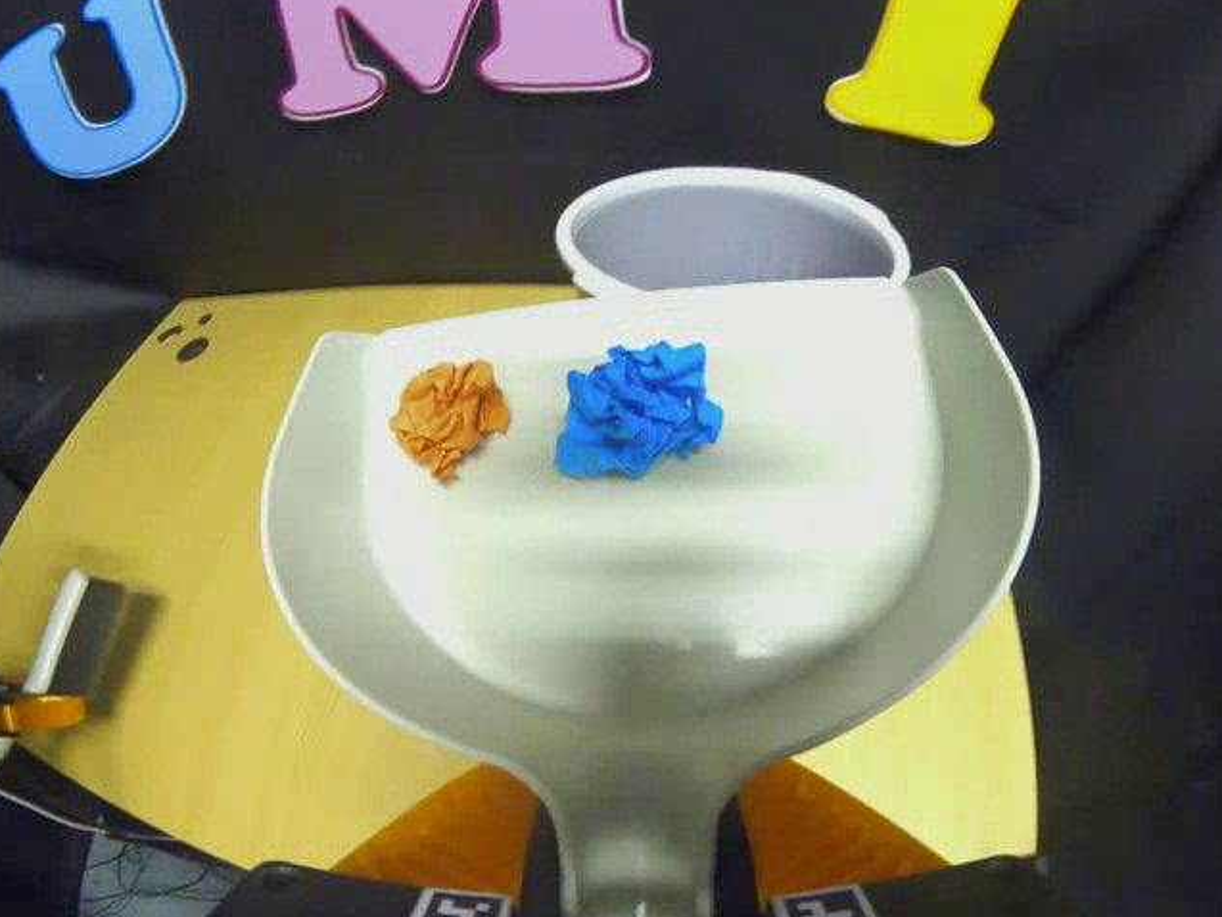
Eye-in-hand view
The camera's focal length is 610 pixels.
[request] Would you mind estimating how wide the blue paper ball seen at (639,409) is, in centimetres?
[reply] 4.3 centimetres
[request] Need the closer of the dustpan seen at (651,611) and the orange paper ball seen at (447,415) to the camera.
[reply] the dustpan
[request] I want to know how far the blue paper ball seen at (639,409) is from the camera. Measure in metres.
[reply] 0.168 metres
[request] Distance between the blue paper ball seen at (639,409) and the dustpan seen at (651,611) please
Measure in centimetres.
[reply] 6.2 centimetres
